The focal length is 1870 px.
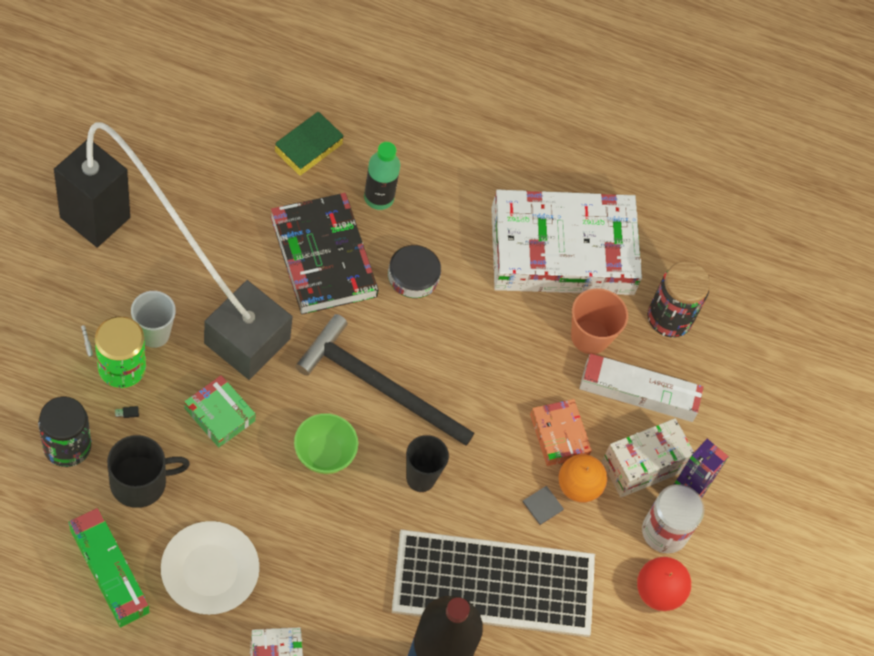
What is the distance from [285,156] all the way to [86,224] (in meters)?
0.358

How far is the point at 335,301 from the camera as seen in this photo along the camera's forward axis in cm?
301.8

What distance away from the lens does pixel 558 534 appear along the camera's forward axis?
290.0 cm

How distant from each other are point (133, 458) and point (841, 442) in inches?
44.48

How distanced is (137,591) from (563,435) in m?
0.702

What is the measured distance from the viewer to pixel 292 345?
2992 millimetres

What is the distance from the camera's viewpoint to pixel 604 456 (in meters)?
2.941

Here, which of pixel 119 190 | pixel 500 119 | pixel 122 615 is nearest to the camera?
pixel 122 615

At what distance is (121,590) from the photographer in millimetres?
2739

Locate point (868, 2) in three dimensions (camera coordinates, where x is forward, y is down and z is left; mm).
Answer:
(3437, -597, -791)

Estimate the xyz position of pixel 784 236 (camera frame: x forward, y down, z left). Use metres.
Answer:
(3.190, -0.156, -0.591)

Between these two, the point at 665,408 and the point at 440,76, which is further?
the point at 440,76

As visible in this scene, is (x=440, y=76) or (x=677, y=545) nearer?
(x=677, y=545)

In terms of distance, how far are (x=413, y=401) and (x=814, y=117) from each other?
3.049 feet

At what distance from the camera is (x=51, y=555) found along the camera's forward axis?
2.792 metres

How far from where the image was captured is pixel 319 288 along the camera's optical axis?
3014mm

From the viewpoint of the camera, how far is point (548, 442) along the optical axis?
2.937m

